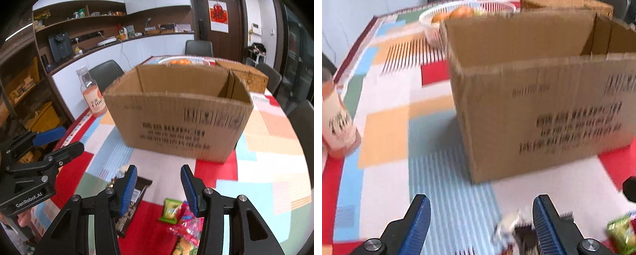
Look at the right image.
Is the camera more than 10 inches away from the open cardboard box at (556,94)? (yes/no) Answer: no
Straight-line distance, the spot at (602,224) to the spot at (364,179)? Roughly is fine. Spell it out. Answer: twelve inches
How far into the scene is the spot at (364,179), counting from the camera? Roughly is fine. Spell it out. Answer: twelve inches
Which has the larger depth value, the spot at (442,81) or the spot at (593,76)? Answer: the spot at (442,81)
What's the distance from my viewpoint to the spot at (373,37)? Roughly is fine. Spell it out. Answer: thirty inches
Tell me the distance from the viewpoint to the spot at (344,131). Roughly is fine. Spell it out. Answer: twelve inches
